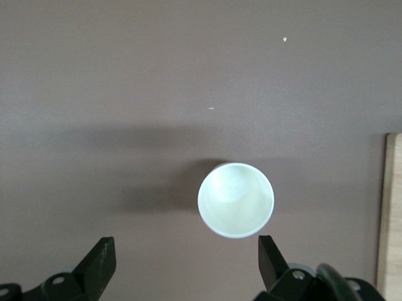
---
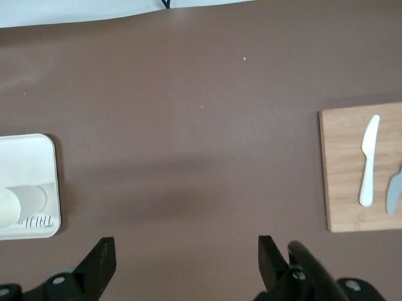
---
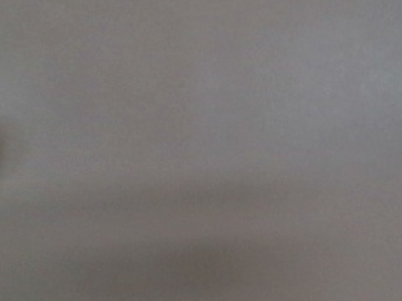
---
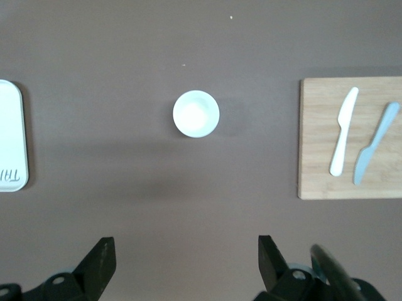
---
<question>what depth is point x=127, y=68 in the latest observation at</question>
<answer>47.0 centimetres</answer>
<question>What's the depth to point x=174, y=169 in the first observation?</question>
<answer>32.3 centimetres</answer>
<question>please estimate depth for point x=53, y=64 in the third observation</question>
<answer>61.8 centimetres</answer>
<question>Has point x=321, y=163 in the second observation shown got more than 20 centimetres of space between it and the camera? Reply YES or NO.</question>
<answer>YES</answer>
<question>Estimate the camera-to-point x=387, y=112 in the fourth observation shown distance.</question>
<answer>46.1 centimetres</answer>
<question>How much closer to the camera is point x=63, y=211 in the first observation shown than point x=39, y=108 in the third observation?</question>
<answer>29.2 centimetres</answer>
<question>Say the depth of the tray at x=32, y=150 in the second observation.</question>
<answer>51.3 centimetres</answer>
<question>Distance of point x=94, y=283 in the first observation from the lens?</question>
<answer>12.1 centimetres</answer>
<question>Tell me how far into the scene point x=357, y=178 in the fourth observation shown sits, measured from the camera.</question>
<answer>48.0 centimetres</answer>
